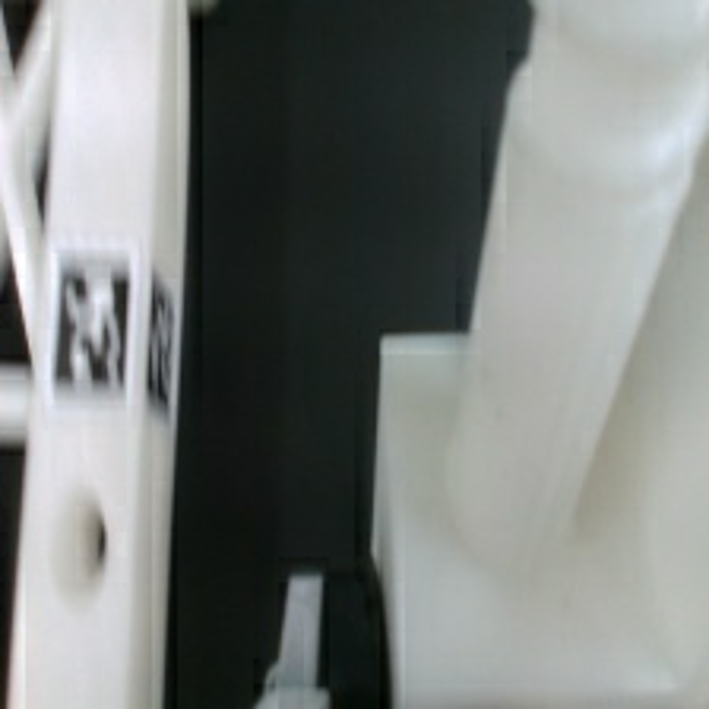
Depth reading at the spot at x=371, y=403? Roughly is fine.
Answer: ~7 inches
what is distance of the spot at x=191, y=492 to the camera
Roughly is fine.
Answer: ~7 inches
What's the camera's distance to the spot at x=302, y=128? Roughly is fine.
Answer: ~8 inches
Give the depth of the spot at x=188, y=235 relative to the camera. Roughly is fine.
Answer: ~7 inches
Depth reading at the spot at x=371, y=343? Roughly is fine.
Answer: ~7 inches
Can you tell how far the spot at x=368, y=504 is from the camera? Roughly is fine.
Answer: ~7 inches
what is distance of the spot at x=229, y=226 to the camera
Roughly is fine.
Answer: ~7 inches
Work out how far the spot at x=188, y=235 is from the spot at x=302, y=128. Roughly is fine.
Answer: ~2 inches
